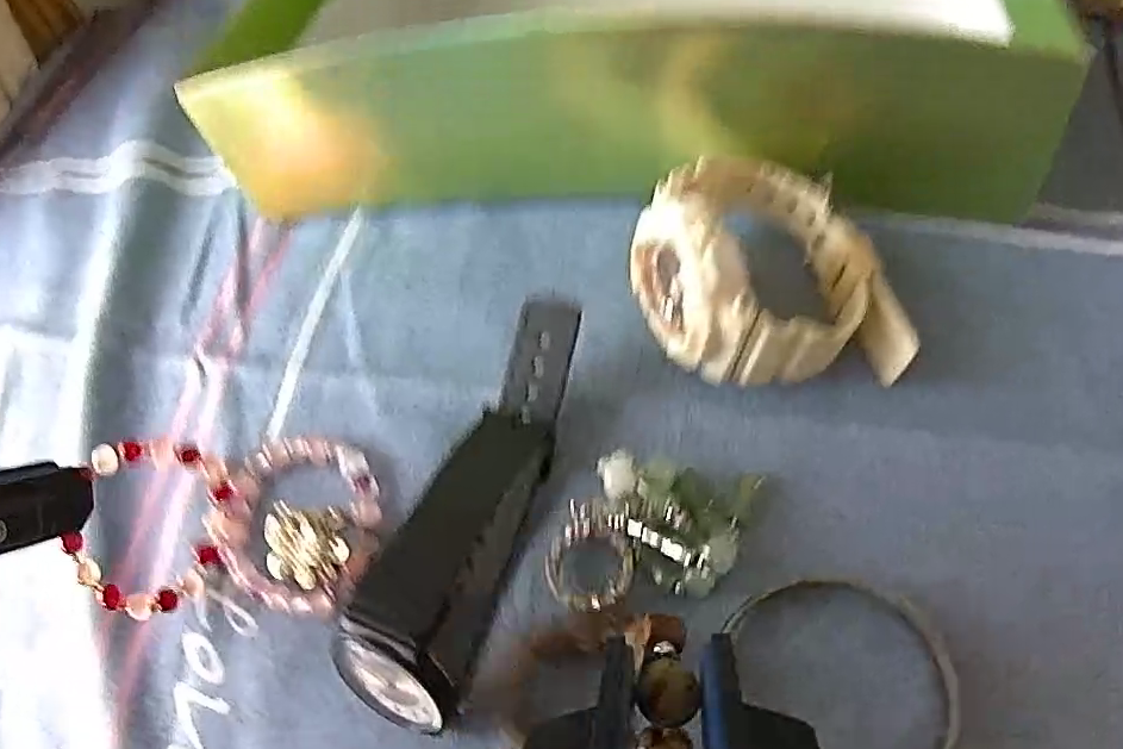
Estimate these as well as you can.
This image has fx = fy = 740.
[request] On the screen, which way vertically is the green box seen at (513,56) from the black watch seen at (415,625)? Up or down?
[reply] up
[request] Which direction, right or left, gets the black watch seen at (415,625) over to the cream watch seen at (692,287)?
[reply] right
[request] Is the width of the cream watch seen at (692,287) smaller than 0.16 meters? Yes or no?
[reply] yes
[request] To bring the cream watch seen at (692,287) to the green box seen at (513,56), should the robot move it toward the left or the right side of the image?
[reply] left
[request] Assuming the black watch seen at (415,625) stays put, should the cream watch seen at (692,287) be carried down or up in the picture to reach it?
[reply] down
